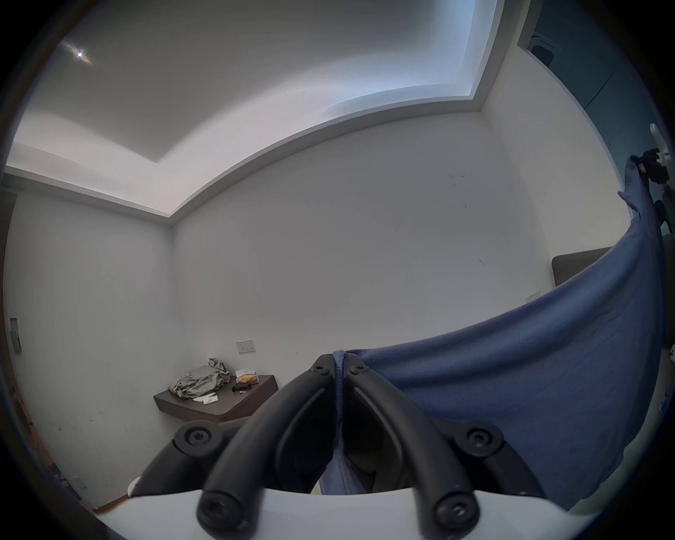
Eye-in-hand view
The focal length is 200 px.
Prompt: What's the camera depth reading for the spot at column 217, row 173?
Response: About 5 ft from the camera.

Prompt: Give me the range from the camera to the spot at column 287, row 226.
Response: Approximately 5 ft.

Prompt: Estimate the distance from the camera to the spot at column 415, row 317.
Response: 4 ft.

Prompt: Along the viewing direction, how far away is the spot at column 175, row 299?
Response: The depth is 5 ft.

